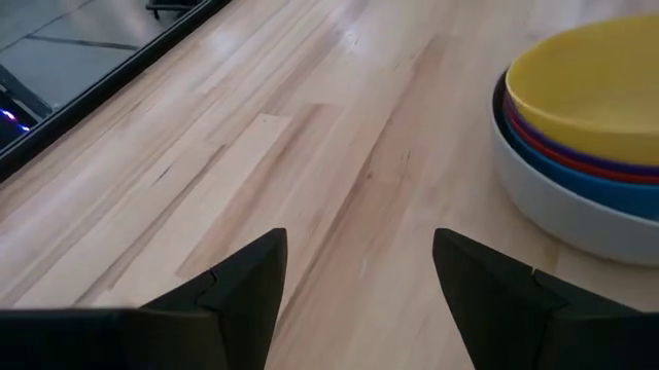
Operator: Give me the fingertip distance to the grey bowl seen at (566, 215). In cm, please.
Robot: 11.9 centimetres
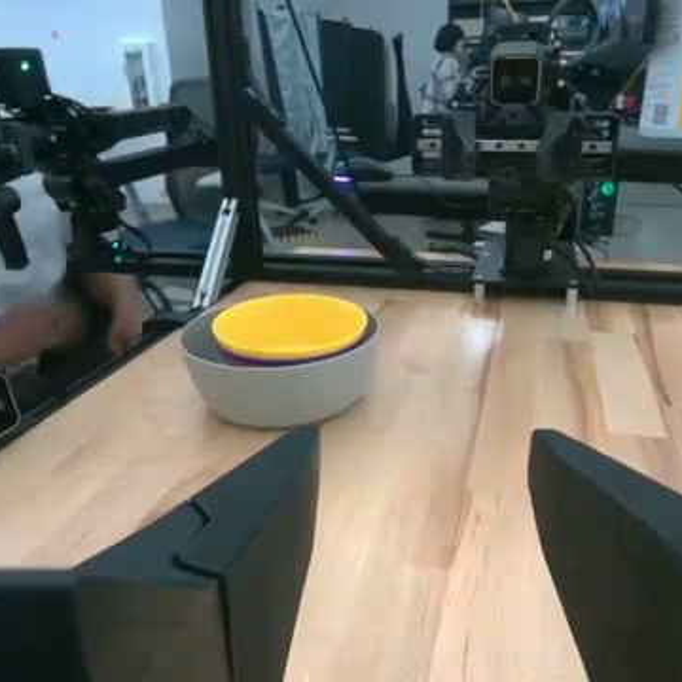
Operator: Give me the fingertip distance to the yellow bowl seen at (288, 324). In cm, please.
Robot: 39.9 centimetres
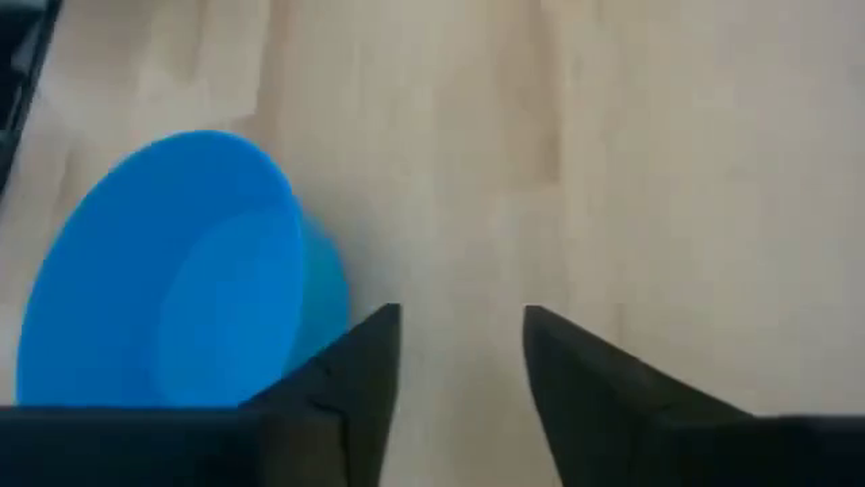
Operator: Give me the fingertip distance to the light blue bowl seen at (170, 271). In cm, please.
Robot: 14.4 centimetres
